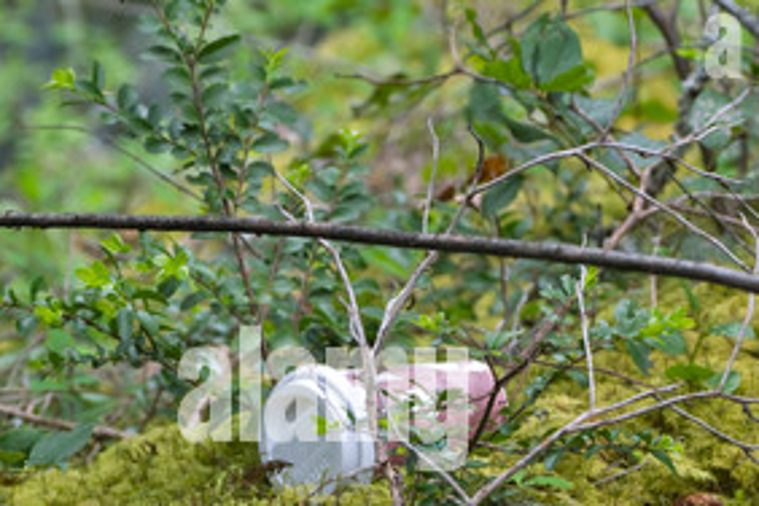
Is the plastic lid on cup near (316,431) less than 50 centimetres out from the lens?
No.
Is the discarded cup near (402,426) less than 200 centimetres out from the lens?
Yes.
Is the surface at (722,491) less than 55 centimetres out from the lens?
No.
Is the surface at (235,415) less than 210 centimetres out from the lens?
Yes.
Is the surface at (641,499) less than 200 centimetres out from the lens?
Yes.
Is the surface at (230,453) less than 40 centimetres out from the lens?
No.
